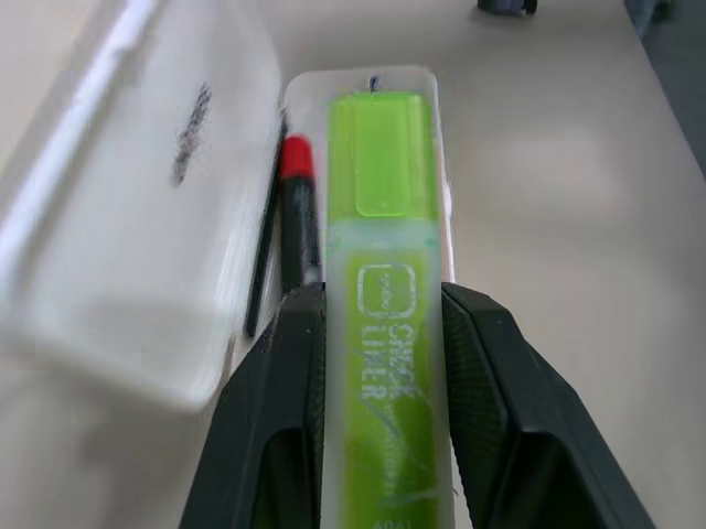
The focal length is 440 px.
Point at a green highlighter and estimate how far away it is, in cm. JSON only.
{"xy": [386, 441], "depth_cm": 7.8}
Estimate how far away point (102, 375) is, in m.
0.12
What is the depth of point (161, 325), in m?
0.14
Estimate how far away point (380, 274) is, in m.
0.09
